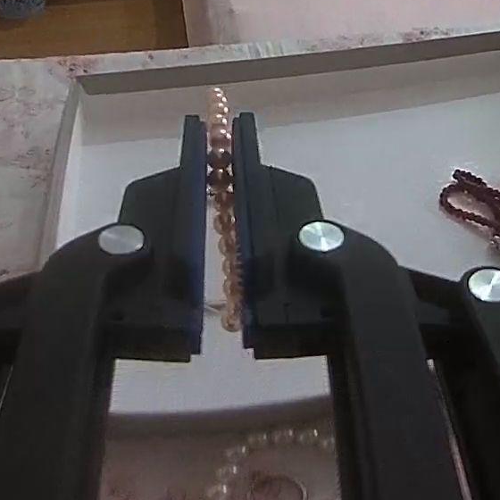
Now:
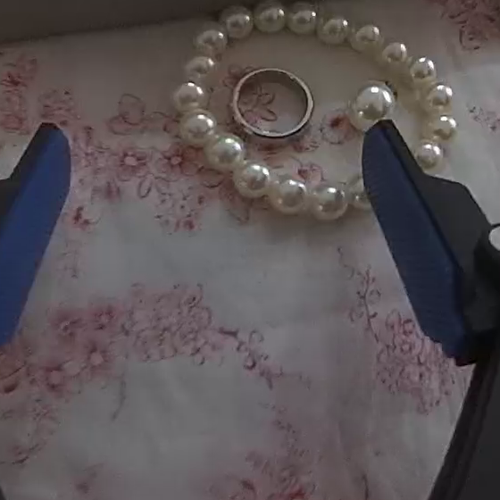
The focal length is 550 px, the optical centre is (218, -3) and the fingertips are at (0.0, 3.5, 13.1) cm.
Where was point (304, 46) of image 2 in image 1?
[307, 452]
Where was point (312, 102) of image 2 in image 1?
[306, 495]
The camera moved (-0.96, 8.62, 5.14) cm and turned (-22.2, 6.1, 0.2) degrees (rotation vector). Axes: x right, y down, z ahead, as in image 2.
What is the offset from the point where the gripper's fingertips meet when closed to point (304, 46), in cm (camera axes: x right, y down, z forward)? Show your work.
In image 1: (307, 452)
Lens distortion: too large to triangulate
Depth by eye ≈ 15.4 cm
Right of the camera = (x - centre x) × depth / focal length = (304 - 218) × 15.4 / 550 = 2.4 cm
Down from the camera = (y - centre y) × depth / focal length = (46 - (-3)) × 15.4 / 550 = 1.4 cm
Offset = (right, down, depth) - fingertips = (2.4, 1.4, 15.4) - (0.0, 3.5, 13.1) = (2.4, -2.1, 2.3) cm
Between the fingers? no
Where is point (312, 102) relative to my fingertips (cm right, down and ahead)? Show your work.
In image 1: (306, 495)
Lens distortion: too large to triangulate
Depth by eye ≈ 14.0 cm
Right of the camera = (x - centre x) × depth / focal length = (312 - 218) × 14.0 / 550 = 2.4 cm
Down from the camera = (y - centre y) × depth / focal length = (102 - (-3)) × 14.0 / 550 = 2.7 cm
Offset = (right, down, depth) - fingertips = (2.4, 2.7, 14.0) - (0.0, 3.5, 13.1) = (2.4, -0.8, 0.9) cm
Between the fingers? maybe
